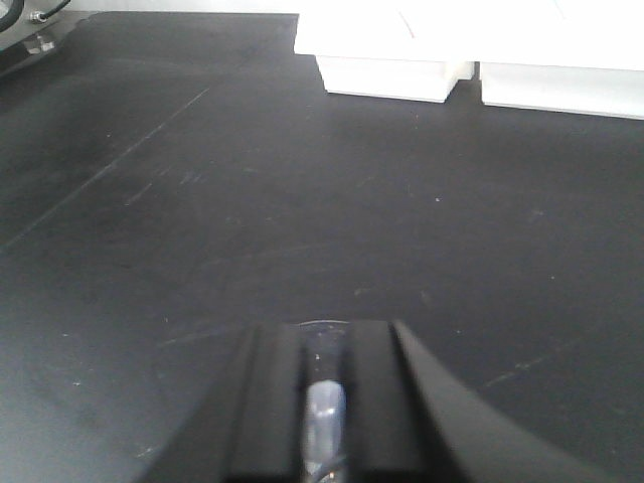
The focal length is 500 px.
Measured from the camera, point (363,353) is 9.0 centimeters away.
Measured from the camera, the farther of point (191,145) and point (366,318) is point (191,145).
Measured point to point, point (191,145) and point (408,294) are 29.5 centimeters apart.
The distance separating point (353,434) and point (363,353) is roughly 1.8 centimeters.
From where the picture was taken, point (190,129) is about 52.7 centimeters away.
